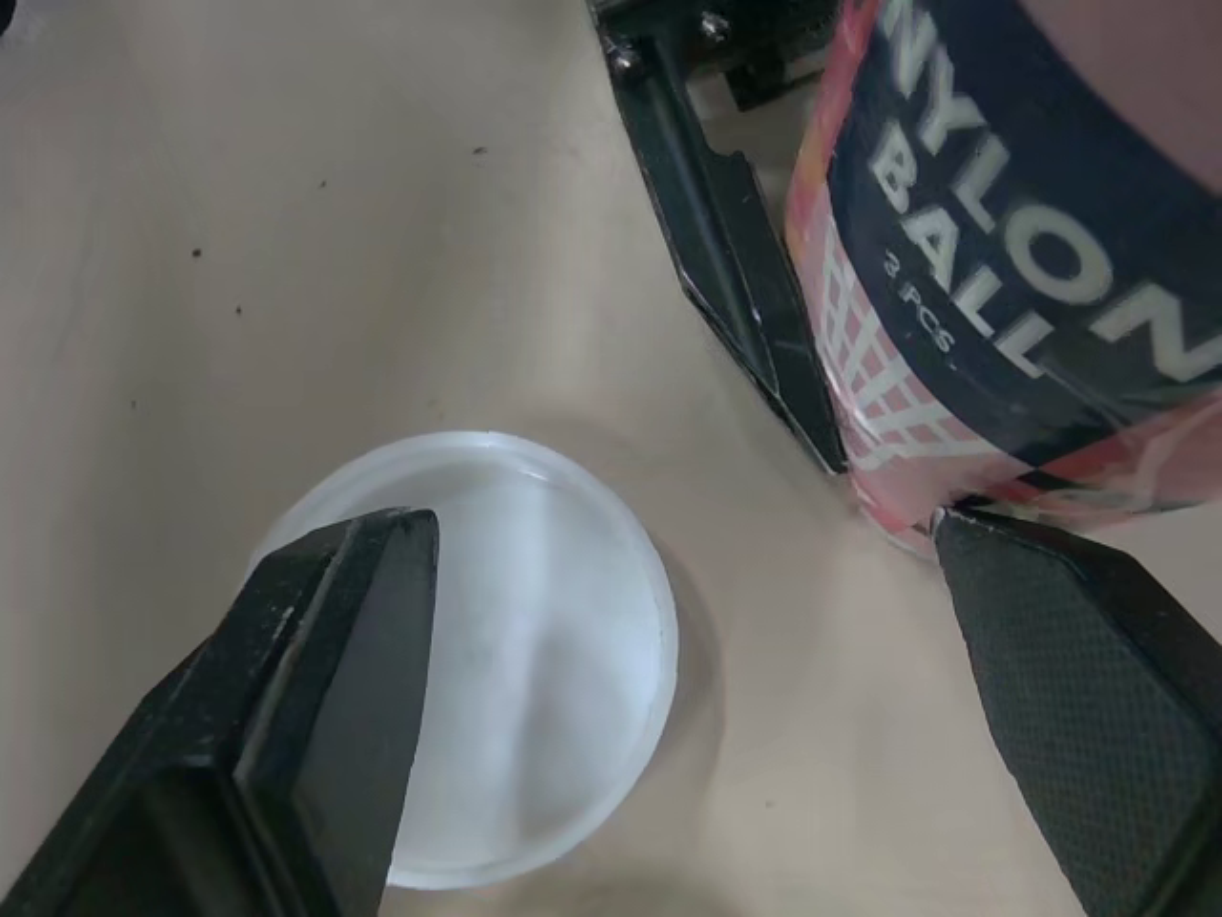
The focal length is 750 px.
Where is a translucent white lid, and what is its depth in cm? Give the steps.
Location: (518, 660)
Edges: (400, 442), (578, 841)
Size in pixels = √((578 − 400)² + (841 − 442)²) = 437 px
Physical size ≈ 6.3 cm
Depth = focal length × physical size / size in pixels = 750 × 6.3 / 437 = 10.8 cm
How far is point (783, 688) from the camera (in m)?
0.117
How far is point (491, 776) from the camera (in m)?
0.110
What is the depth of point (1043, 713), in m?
0.076
